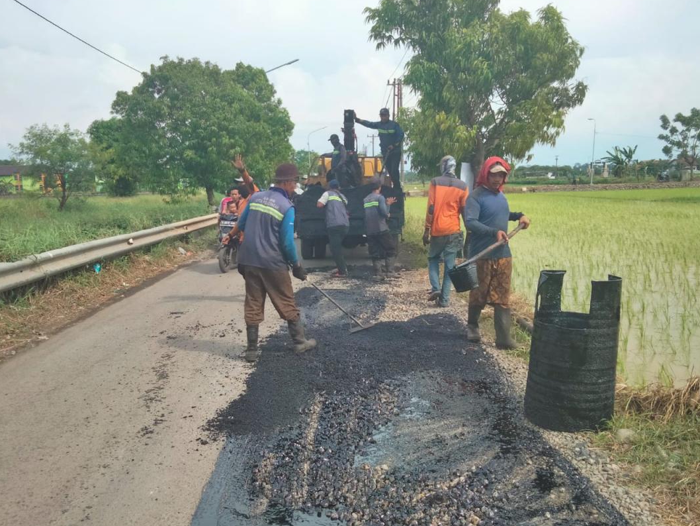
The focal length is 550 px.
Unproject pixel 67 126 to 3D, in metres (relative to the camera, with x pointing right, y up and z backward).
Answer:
(-9.86, 4.73, -18.95)

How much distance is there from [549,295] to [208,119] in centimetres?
2022

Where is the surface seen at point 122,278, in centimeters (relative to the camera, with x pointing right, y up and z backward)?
(-405, -28, -961)

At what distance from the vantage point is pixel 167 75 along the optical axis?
73.8ft

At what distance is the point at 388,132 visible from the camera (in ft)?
35.5

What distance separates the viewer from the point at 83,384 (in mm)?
4679

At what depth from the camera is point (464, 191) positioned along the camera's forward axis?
7596 millimetres

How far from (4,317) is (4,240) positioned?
69.3 inches

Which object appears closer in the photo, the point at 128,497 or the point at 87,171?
the point at 128,497

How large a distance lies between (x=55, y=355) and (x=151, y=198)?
30.5m

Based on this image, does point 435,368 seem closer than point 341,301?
Yes

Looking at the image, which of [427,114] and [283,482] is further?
[427,114]

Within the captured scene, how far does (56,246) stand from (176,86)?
15.9 metres

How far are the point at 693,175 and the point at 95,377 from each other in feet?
231

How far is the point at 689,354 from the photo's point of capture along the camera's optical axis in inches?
218

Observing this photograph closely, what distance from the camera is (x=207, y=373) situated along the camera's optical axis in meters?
5.01

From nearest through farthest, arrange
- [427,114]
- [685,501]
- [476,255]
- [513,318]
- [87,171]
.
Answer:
[685,501] → [476,255] → [513,318] → [427,114] → [87,171]

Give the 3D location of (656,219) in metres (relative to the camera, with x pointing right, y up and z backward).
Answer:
(10.82, 1.52, -19.67)

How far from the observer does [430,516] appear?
275cm

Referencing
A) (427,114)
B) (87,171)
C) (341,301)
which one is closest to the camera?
(341,301)

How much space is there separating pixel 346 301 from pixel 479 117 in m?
6.15

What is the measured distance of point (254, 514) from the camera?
9.23 ft

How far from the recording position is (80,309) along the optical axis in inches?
296
